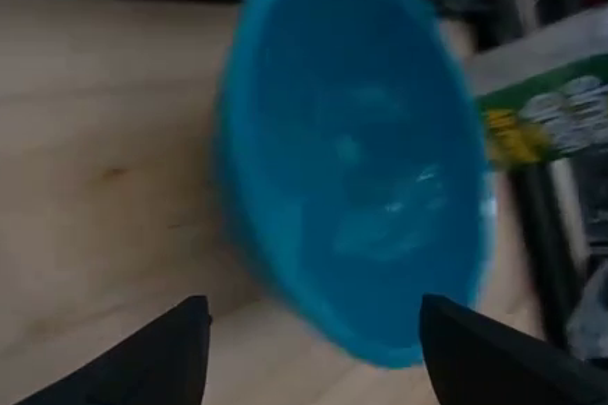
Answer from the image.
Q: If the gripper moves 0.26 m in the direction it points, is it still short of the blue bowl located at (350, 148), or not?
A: no
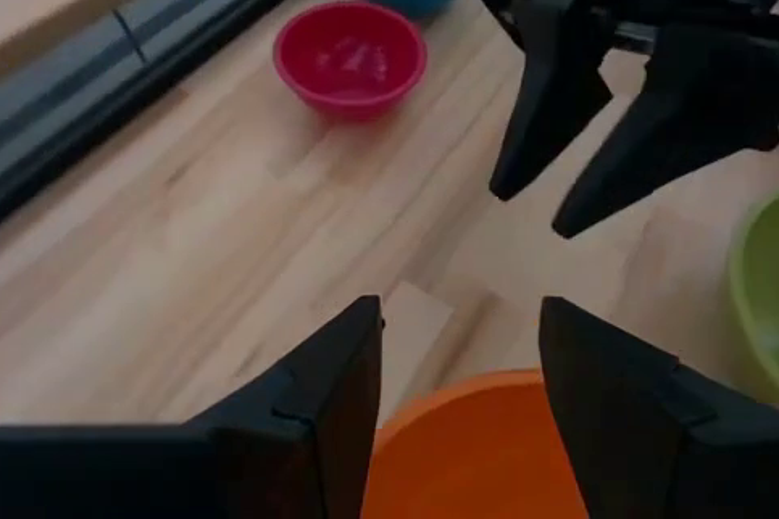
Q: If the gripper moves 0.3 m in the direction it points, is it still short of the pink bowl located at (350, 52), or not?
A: yes
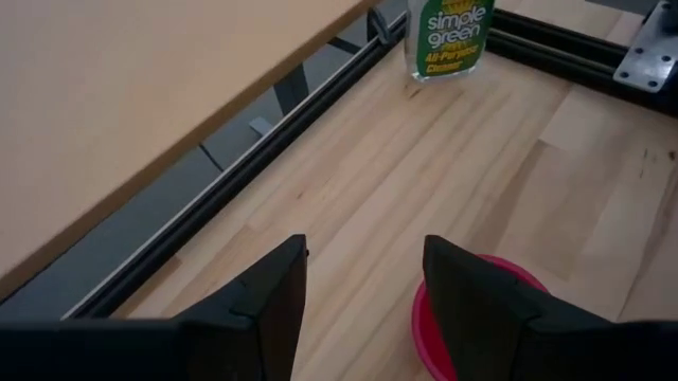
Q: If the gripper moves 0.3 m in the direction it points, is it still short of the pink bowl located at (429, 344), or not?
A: no
